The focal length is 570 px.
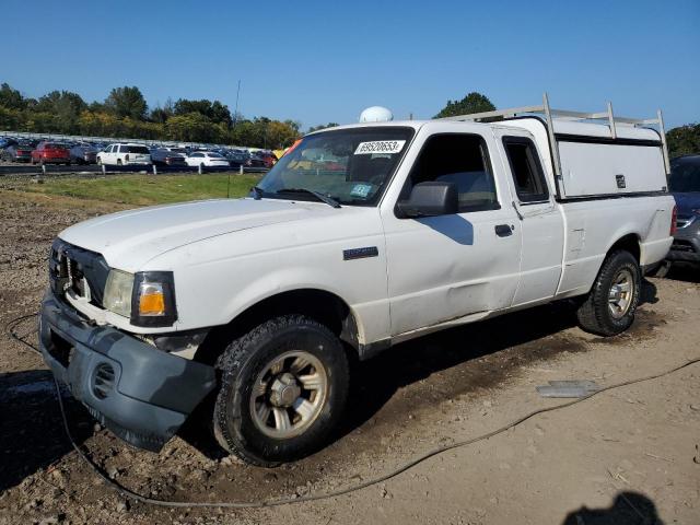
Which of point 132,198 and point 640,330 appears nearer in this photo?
point 640,330

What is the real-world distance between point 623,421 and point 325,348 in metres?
2.18

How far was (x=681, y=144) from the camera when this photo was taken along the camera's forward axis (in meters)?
26.4

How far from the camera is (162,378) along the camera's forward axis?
8.67ft

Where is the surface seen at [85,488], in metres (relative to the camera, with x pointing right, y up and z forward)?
(-1.38, -1.18, 2.96)

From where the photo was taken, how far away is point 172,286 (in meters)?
2.69

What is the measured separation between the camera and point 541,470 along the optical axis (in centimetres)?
324

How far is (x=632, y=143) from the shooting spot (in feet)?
18.5

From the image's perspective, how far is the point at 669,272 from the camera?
360 inches

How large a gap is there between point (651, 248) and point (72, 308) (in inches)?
209

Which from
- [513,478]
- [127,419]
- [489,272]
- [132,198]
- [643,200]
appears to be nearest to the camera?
[127,419]

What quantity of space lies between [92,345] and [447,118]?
12.2 feet

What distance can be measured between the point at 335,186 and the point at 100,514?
235cm

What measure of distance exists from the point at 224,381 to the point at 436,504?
1267 mm

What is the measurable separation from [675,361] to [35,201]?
17.6 m

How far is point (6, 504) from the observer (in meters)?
2.80

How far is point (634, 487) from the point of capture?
309 cm

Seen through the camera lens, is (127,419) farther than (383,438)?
No

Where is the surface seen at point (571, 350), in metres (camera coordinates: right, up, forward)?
(2.07, -0.82, 5.29)

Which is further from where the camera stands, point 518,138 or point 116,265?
point 518,138

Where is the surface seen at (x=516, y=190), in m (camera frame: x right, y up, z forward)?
(1.28, 0.55, 4.35)

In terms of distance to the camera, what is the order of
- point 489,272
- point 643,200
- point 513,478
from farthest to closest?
1. point 643,200
2. point 489,272
3. point 513,478

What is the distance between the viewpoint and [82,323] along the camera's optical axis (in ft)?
10.1
